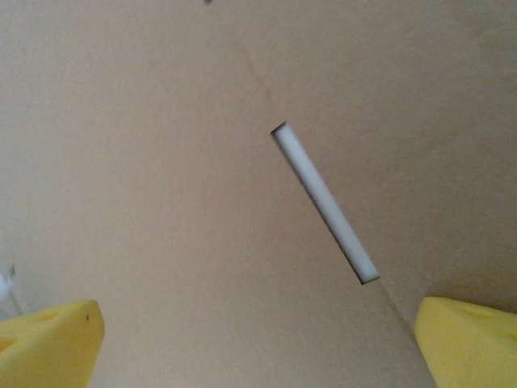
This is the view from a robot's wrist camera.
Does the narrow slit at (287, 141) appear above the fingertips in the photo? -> yes
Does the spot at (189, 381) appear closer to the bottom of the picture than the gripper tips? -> yes
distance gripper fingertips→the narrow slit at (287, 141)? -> 5.6 centimeters
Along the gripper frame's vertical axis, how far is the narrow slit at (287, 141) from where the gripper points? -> up: 4.1 centimeters
